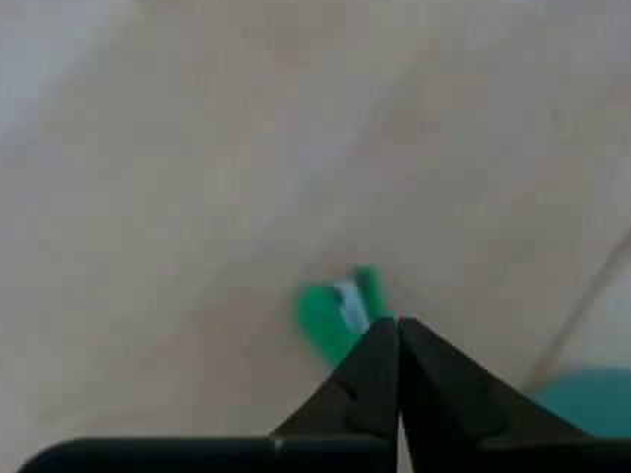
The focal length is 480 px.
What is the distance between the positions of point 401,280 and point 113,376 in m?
0.10

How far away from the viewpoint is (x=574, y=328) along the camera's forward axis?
0.18 meters

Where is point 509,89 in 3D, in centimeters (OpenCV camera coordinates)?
(7.5, -5.7, 18.0)

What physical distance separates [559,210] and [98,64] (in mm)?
171

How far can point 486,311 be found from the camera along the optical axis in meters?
0.18

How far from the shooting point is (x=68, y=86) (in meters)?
0.15

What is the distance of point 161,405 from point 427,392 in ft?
0.35

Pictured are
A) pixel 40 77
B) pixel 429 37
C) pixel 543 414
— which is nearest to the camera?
pixel 543 414

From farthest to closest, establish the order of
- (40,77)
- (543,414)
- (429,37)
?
(429,37) > (40,77) > (543,414)

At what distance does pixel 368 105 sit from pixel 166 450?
0.494 feet

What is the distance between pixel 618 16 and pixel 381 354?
19.2 cm

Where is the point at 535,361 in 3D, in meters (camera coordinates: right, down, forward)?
(0.086, 0.049, 0.179)

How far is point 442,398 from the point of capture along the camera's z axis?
68 millimetres

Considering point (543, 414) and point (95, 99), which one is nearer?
point (543, 414)

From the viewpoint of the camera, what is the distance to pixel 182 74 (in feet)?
0.52

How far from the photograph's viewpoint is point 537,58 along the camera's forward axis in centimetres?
18.3

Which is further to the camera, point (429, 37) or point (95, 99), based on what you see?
point (429, 37)

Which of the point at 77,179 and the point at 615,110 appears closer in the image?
the point at 77,179

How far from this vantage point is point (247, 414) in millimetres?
159

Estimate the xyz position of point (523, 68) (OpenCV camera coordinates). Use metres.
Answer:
(0.081, -0.065, 0.181)

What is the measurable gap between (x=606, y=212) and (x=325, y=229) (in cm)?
11.7

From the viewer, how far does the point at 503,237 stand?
0.18 meters

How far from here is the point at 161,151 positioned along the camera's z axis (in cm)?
15.7
